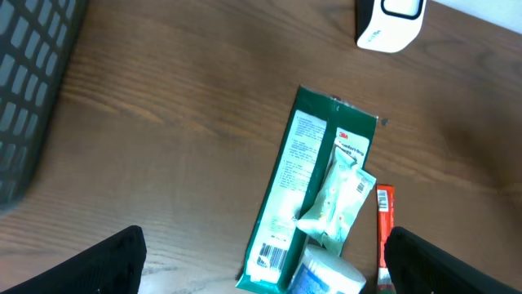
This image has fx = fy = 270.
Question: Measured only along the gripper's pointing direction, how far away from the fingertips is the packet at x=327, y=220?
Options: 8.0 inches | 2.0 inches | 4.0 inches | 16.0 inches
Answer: 8.0 inches

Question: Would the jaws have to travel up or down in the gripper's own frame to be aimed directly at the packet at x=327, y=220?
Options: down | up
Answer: down

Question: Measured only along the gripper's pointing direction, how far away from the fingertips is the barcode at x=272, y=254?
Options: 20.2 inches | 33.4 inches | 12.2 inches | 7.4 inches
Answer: 7.4 inches

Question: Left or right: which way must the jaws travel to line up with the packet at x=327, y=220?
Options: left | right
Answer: right

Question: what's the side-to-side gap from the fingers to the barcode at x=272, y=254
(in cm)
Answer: Right: 1.4 centimetres

